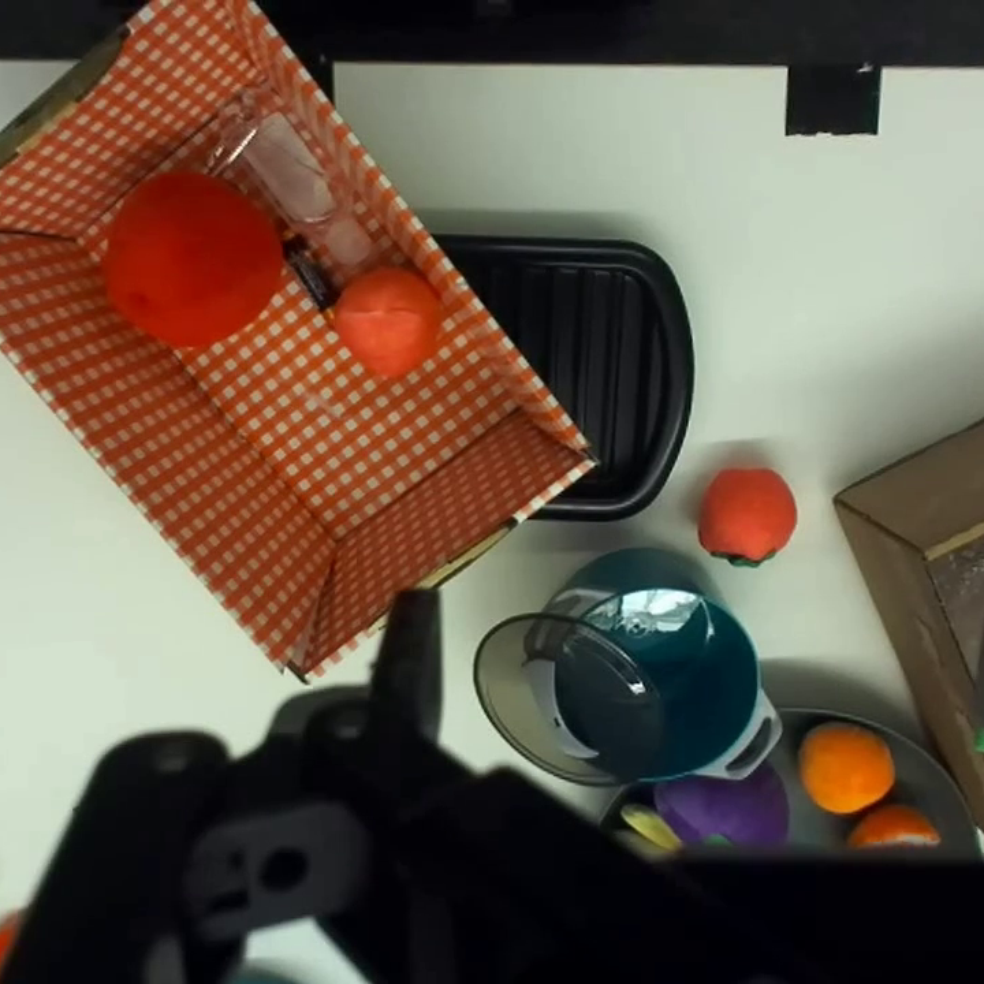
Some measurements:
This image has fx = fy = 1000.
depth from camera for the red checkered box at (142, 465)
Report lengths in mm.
~467mm
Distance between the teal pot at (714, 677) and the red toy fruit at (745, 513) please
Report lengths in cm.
~10.1cm
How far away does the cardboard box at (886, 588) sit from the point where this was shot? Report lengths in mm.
~561mm
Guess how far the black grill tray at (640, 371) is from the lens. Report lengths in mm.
~556mm
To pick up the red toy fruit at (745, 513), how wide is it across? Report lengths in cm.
~5.4cm
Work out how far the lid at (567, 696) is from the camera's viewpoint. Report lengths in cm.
~54.0cm
